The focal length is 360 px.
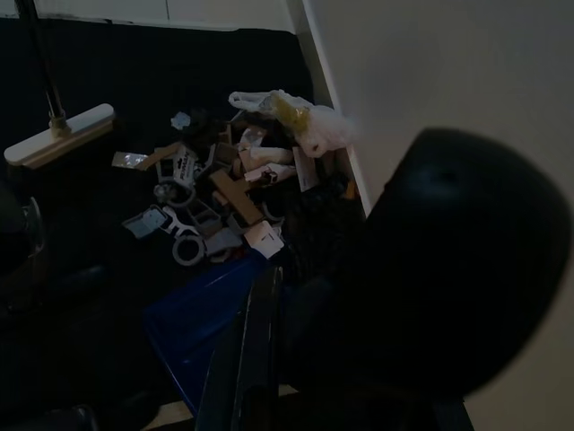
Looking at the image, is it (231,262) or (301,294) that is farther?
(231,262)

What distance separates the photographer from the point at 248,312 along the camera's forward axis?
7.9 centimetres

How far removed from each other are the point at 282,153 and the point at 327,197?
0.412ft

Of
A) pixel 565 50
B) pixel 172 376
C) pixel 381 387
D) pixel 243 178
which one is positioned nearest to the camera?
pixel 381 387

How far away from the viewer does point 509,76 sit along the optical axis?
401 millimetres

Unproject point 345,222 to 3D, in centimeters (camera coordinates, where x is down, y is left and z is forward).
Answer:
(1.9, -11.5, 70.3)

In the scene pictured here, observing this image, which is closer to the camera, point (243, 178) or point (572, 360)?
point (572, 360)

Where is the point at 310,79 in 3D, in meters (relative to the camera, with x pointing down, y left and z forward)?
(-0.333, -0.061, 0.910)

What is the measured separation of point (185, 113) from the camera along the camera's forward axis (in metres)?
0.802

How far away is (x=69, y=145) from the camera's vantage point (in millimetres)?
658

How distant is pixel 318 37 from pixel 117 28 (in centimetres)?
47.0

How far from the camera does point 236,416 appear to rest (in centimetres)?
6.2

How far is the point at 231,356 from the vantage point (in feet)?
0.233

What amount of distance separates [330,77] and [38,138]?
59.3cm

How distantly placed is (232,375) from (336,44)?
82.5cm

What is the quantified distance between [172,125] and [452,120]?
55.9 cm

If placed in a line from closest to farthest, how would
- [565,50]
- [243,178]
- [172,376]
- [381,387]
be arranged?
[381,387] → [565,50] → [172,376] → [243,178]

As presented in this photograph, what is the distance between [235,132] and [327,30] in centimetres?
31.2

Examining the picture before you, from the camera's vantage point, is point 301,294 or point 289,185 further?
point 289,185

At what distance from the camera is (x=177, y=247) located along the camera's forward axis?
0.687 metres

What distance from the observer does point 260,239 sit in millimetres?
714

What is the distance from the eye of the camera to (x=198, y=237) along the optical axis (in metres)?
0.692

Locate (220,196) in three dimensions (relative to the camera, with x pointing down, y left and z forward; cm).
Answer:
(-3.2, 13.0, 71.5)
